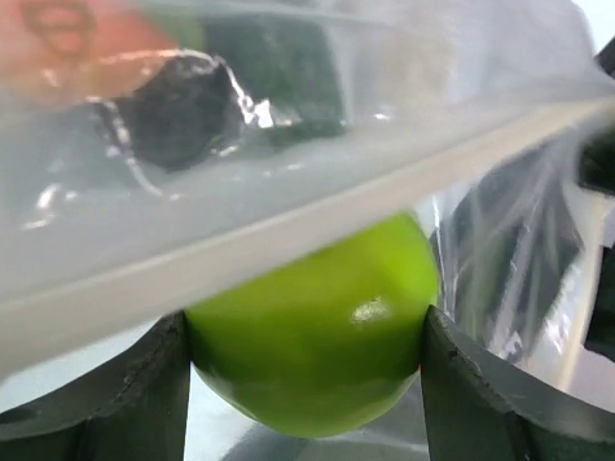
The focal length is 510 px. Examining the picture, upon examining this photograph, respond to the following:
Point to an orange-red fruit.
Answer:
(43, 31)

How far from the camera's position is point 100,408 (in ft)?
0.254

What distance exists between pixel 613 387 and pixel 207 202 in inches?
20.74

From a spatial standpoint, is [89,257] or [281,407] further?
[89,257]

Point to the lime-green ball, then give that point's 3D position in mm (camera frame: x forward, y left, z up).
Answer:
(312,336), at (116, -1, -25)

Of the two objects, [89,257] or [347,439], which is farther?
[347,439]

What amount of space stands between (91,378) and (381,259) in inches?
2.74

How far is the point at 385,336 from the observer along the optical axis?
121mm

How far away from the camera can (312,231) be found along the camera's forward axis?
12.5 centimetres

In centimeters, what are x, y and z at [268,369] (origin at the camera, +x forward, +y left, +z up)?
(11.8, 0.9, -3.3)

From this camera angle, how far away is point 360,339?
0.118m

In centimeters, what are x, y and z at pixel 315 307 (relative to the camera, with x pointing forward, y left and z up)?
(11.6, -0.2, -1.8)

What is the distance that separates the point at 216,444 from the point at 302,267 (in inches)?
8.53

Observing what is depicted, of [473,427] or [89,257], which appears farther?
[89,257]

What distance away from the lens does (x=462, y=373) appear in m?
0.098

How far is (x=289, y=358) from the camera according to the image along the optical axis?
0.117 metres

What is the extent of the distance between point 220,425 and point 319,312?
0.209 meters

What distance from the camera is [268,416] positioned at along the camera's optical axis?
12.6 cm

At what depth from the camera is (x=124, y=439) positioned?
80 millimetres
